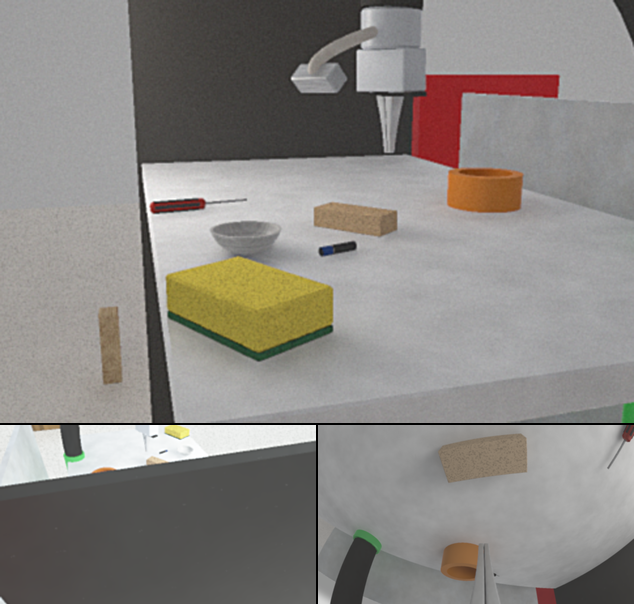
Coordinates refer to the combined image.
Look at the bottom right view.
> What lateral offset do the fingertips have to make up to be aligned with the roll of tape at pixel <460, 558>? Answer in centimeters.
3.8cm left, more or less.
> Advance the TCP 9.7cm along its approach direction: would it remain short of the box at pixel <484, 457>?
no
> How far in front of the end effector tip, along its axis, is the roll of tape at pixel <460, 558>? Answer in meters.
Still 0.051m.
